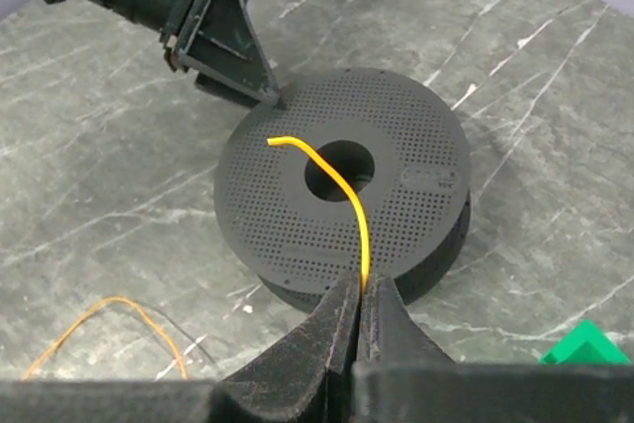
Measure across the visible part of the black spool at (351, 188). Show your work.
Actual span ~ 19.5 cm
Opposite edges: (214, 199), (468, 179)
Span in the image = sqrt((468 - 214)**2 + (199 - 179)**2) = 255 px
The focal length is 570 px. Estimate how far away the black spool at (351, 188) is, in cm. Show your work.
Distance = focal length * actual span / span in the image = 570 * 19.5 / 255 = 43.6 cm
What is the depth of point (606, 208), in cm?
46.9
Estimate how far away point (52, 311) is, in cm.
49.5
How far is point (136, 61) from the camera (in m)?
0.62
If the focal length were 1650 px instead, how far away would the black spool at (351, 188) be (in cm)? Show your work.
Distance = focal length * actual span / span in the image = 1650 * 19.5 / 255 = 126.2 cm
